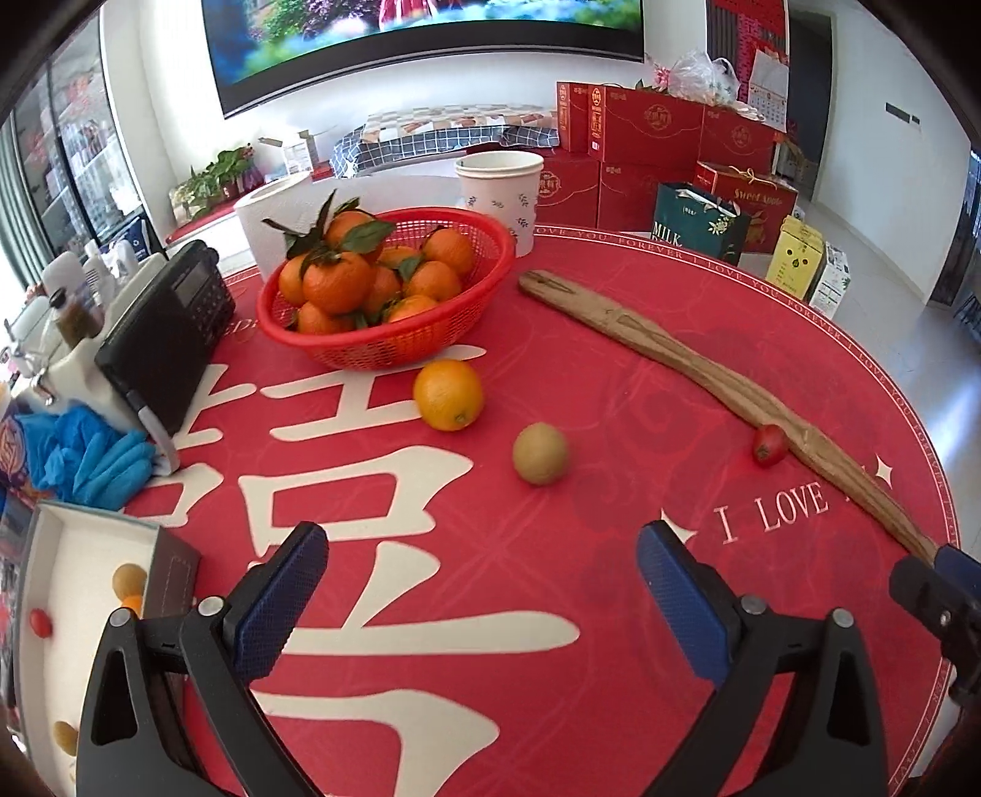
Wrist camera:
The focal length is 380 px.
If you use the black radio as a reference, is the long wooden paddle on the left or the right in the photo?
right

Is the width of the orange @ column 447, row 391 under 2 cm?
no

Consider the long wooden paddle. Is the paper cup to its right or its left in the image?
left

